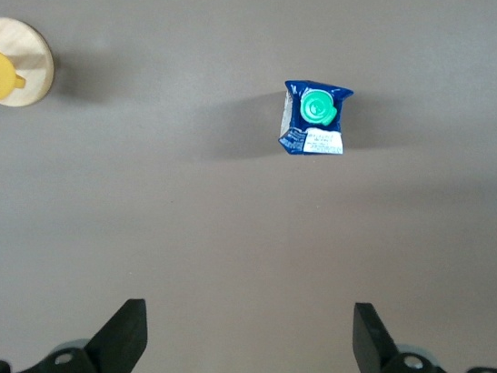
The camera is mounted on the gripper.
<question>Fingertips to the green cap, what's the distance? Reply in plain English.</question>
<answer>Straight-line range from the fingertips to the green cap: 0.232 meters.</answer>
